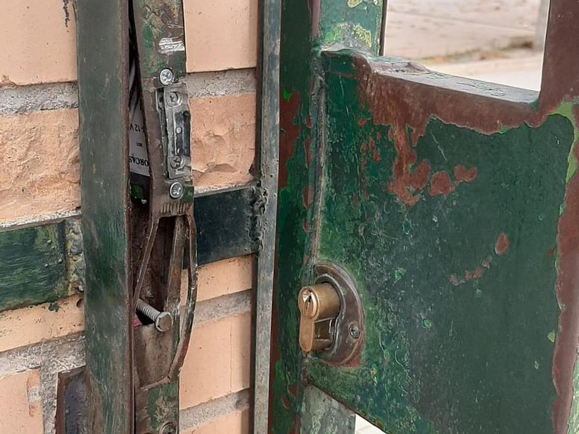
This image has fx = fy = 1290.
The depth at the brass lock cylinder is 67.1 cm.
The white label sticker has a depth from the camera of 61.9 cm.
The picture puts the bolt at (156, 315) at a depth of 63.3 cm.
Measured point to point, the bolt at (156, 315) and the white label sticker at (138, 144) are 8.5 cm apart.
